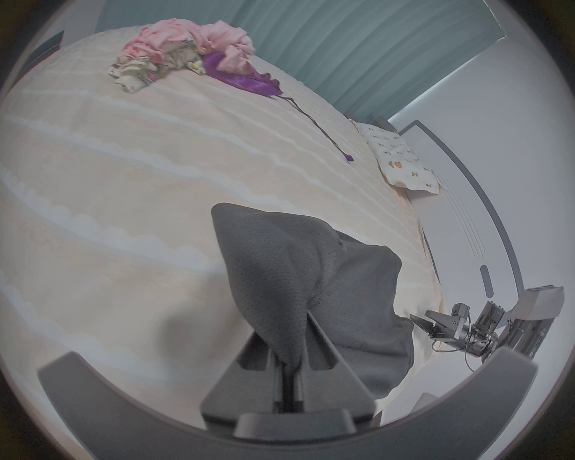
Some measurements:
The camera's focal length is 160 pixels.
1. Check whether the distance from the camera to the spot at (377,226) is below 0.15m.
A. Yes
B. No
B
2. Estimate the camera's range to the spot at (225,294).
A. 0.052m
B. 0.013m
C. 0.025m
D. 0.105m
D
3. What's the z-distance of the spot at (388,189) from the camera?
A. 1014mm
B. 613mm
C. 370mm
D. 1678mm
B
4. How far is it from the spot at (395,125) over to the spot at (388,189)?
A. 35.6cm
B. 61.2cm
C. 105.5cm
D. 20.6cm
C
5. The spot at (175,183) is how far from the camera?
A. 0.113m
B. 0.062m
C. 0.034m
A
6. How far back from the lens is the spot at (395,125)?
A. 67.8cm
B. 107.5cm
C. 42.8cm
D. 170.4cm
B
